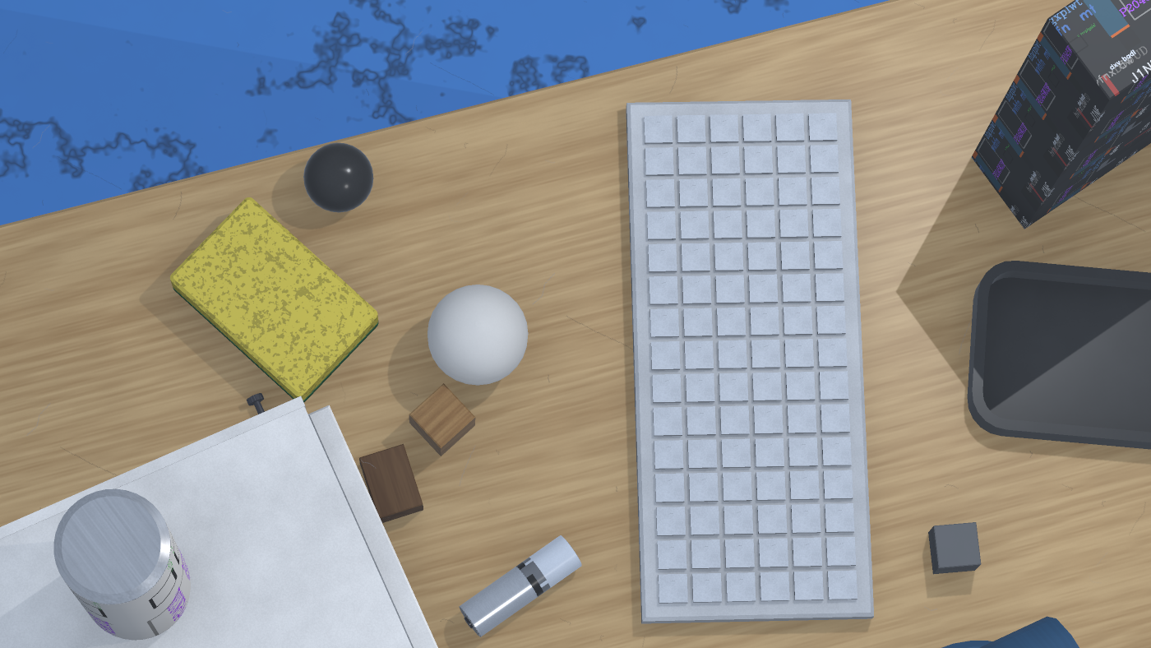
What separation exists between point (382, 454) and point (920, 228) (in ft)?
1.110

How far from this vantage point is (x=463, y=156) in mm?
2006

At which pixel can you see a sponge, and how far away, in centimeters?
(275, 299), 195.8 centimeters

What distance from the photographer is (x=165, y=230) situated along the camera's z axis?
1.990 metres

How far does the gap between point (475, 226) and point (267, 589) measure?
0.356 meters

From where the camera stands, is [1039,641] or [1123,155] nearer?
[1039,641]

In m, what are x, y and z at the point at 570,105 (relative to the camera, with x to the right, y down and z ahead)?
(-0.003, -0.127, 2.015)

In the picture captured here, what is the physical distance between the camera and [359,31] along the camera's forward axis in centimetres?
286.8

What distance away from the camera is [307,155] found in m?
2.003

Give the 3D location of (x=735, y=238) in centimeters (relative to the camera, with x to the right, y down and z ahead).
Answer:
(9.1, -4.9, 198.5)

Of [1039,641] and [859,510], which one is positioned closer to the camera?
[1039,641]

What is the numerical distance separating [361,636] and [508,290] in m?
0.340

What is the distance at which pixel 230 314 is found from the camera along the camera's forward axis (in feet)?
6.415

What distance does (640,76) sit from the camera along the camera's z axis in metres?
2.020

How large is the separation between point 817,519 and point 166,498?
0.411 m

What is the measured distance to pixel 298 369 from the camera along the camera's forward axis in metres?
1.950

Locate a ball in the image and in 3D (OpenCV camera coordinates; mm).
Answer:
(338, 177), at (-134, -83, 1960)

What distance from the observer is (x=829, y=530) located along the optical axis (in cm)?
194.8
